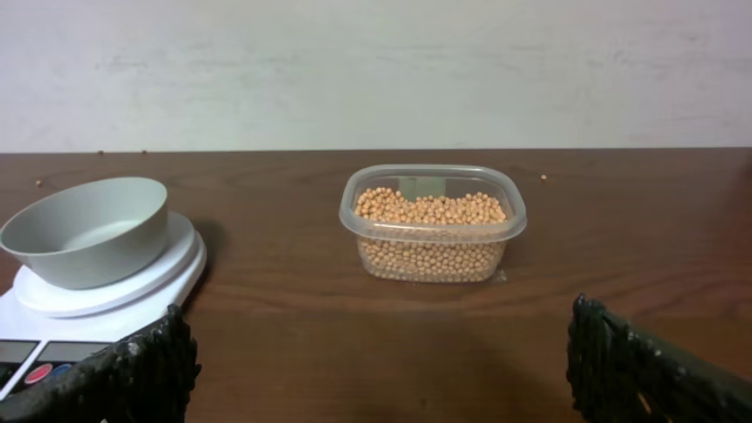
In the wrist cam, what up/down offset separates the end effector's pointing axis from the red button? [millimeters]
Answer:
down: 141
lateral delta fingertips to the red button
[millimeters]
Answer:
left: 233
Does the scale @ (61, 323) lie on the left-hand or right-hand side of the gripper?
Answer:
left
How far does the hand have to reach forward to get level with the red button? [millimeters] Leave out the unit.
Answer:
119
